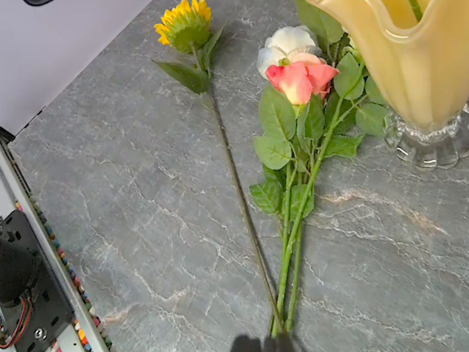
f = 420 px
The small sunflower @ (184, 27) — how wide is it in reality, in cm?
8.2 cm
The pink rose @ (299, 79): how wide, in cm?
5.1 cm
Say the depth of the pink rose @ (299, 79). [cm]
45.0 cm
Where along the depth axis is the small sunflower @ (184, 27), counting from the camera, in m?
0.585 m
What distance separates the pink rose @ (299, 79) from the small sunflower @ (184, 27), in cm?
21.6 cm
